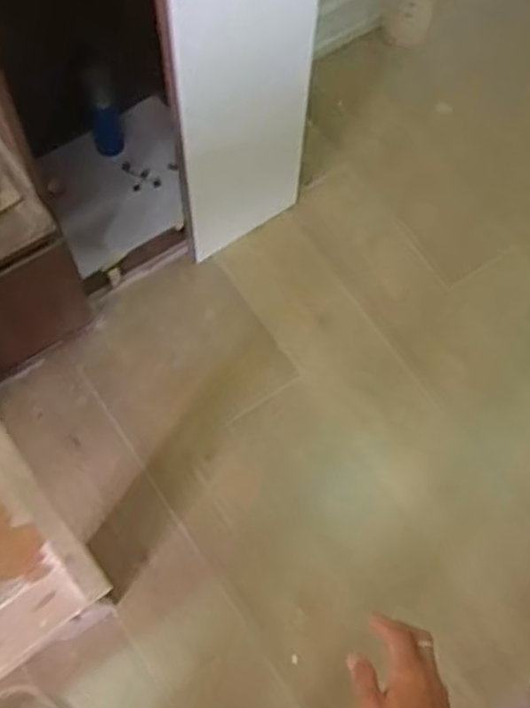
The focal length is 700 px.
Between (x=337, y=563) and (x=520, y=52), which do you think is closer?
(x=337, y=563)

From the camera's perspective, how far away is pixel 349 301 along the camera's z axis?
1633 millimetres

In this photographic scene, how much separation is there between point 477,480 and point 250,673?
2.036ft

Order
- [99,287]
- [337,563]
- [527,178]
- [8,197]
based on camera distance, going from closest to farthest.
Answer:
[8,197], [337,563], [99,287], [527,178]

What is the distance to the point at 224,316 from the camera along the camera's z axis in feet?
5.25

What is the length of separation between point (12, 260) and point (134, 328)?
0.39 metres

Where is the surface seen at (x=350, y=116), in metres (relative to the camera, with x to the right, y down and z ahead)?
(0.221, -0.610, 1.922)

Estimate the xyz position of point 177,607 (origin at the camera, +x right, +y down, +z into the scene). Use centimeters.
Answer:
(-17.5, 50.8, 134.9)

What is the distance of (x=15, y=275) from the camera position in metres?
1.39

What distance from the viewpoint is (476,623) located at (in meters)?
1.37

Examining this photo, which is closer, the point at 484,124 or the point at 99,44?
the point at 99,44

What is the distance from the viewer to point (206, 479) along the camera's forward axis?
144.0 centimetres

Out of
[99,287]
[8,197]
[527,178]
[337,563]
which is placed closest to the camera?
[8,197]

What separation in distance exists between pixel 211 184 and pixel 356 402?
1.797ft

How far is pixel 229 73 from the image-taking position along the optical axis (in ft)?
4.13

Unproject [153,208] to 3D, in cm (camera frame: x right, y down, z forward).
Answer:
(-25.9, -32.9, 165.8)

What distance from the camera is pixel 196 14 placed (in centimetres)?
111.6

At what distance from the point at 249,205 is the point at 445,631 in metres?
0.98

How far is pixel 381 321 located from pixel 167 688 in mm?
915

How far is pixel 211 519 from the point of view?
141.1 cm

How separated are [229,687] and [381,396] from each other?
68.8 centimetres

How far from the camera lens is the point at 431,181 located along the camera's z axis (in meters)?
1.85

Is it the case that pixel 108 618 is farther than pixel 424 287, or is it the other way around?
pixel 424 287
